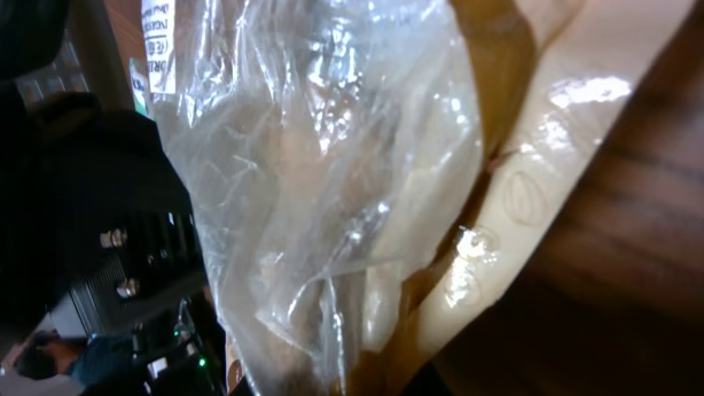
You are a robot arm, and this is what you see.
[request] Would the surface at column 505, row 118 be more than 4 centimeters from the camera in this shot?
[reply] yep
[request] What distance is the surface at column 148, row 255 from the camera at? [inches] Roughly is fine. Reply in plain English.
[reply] The surface at column 148, row 255 lies at roughly 5 inches from the camera.
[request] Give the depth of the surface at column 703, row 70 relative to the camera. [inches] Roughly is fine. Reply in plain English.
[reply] In camera coordinates, the surface at column 703, row 70 has a depth of 2 inches.
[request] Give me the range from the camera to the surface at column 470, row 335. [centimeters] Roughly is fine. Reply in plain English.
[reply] The surface at column 470, row 335 lies at roughly 9 centimeters from the camera.
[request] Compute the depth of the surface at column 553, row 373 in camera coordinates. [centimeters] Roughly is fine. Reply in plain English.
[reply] Relative to the camera, the surface at column 553, row 373 sits at a depth of 8 centimeters.
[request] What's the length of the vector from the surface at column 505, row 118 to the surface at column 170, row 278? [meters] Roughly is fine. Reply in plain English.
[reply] Measured in 3D, the distance from the surface at column 505, row 118 to the surface at column 170, row 278 is 0.12 meters.
